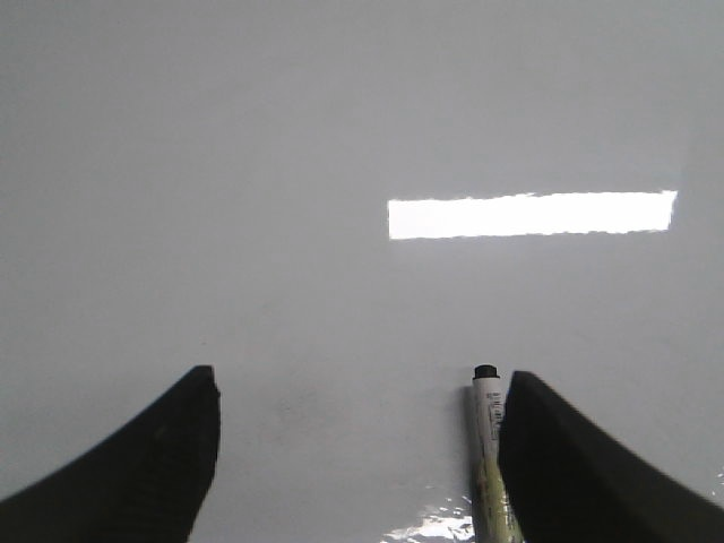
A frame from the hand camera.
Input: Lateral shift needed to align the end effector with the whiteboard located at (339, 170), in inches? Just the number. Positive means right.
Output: -0.5
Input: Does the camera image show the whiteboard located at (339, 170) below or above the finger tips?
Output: above
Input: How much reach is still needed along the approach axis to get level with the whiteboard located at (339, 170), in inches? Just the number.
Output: 11.5
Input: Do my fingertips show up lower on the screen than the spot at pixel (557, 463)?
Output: no
